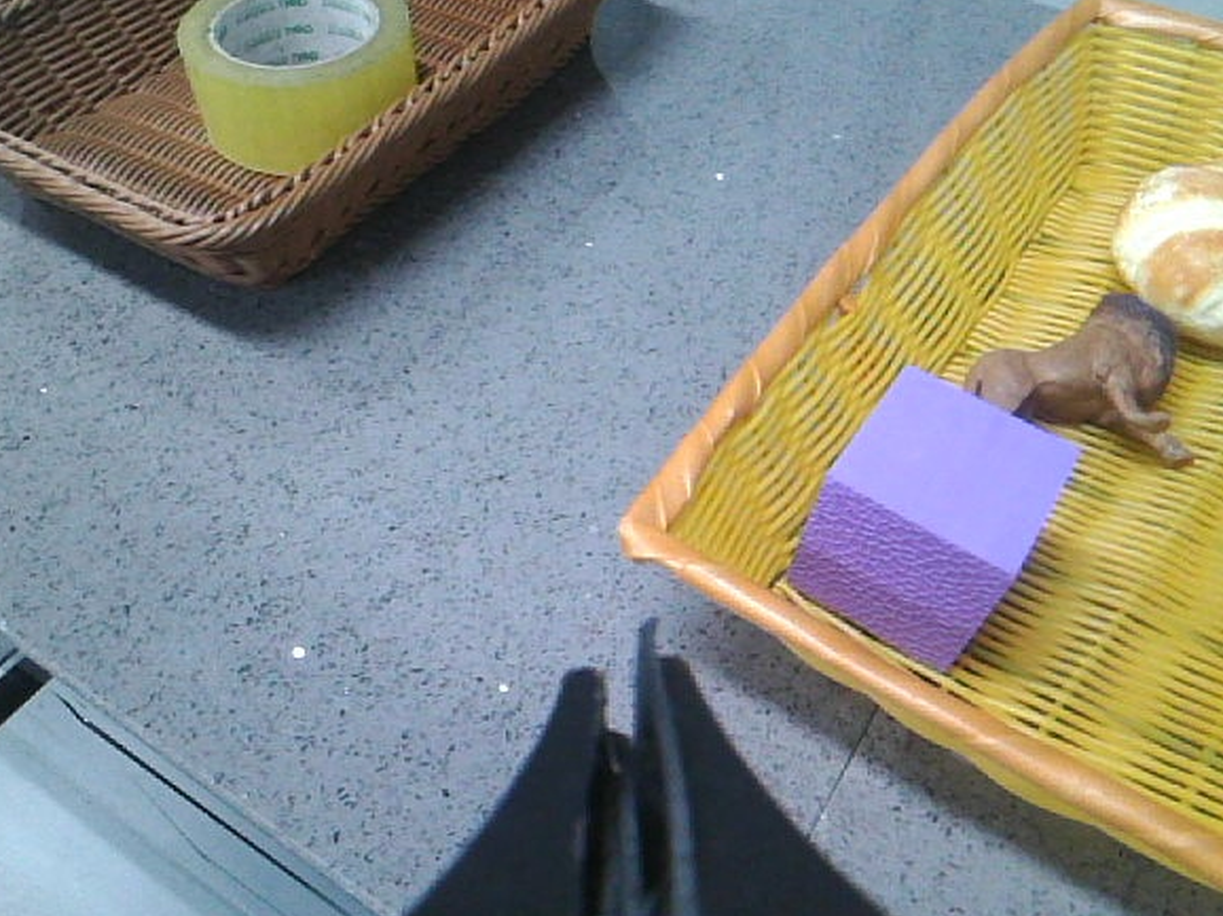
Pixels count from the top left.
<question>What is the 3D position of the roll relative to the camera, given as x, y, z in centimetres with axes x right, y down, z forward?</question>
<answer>(-15.3, -22.2, 54.8)</answer>
